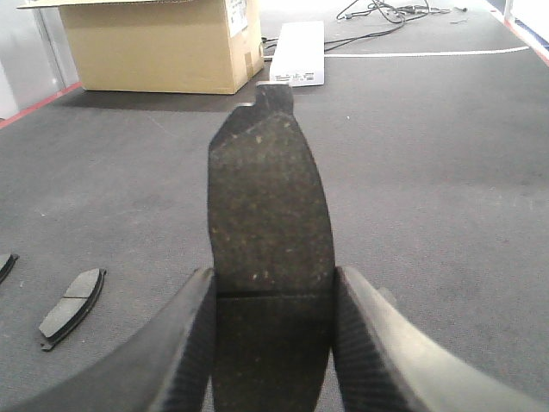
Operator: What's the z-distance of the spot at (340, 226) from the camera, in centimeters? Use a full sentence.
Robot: From the lens, the spot at (340, 226) is about 57.8 centimeters away.
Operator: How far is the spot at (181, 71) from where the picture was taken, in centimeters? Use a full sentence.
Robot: The depth of the spot at (181, 71) is 107.7 centimeters.
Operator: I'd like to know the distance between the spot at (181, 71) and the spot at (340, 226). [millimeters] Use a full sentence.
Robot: The direct distance between the spot at (181, 71) and the spot at (340, 226) works out to 701 millimeters.
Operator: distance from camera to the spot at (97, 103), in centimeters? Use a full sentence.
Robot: The camera is separated from the spot at (97, 103) by 110.9 centimeters.
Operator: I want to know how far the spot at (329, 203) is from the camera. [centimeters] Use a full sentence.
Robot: The distance from the camera to the spot at (329, 203) is 62.3 centimeters.
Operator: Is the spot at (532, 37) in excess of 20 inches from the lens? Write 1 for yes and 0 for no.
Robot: 1
